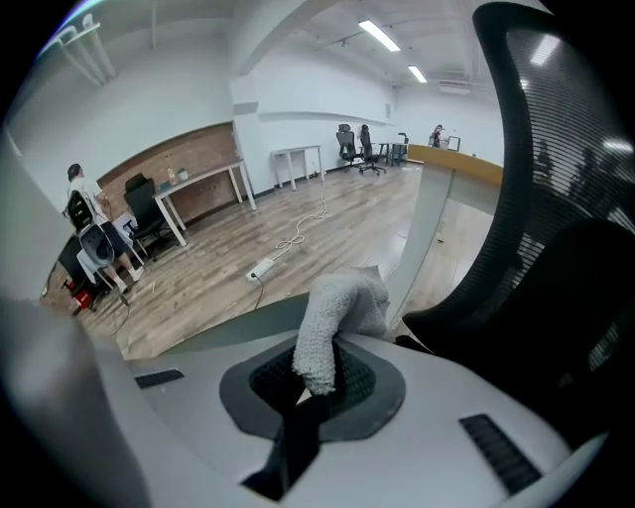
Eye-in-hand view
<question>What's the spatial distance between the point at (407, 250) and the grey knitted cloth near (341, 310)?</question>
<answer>Just about 10.5 inches.</answer>
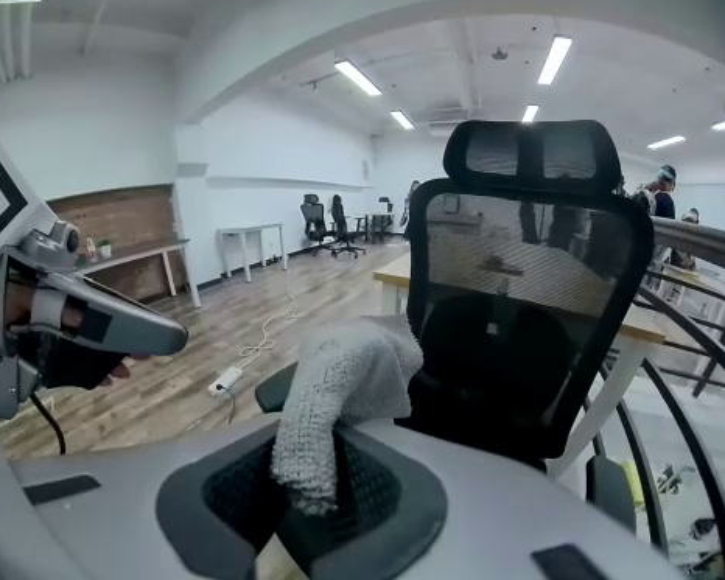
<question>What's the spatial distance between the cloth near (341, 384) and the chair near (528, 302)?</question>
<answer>Just about 19.1 inches.</answer>
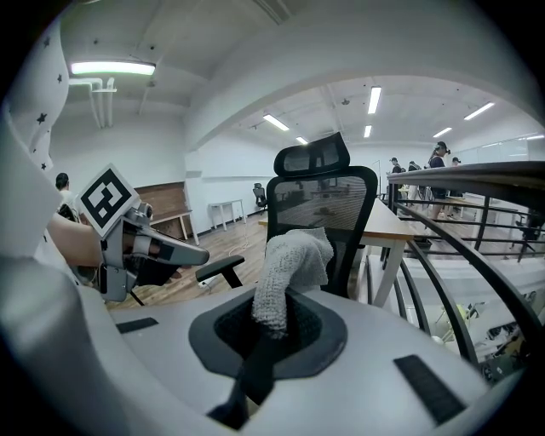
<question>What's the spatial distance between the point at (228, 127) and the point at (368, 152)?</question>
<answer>Just about 211.4 inches.</answer>
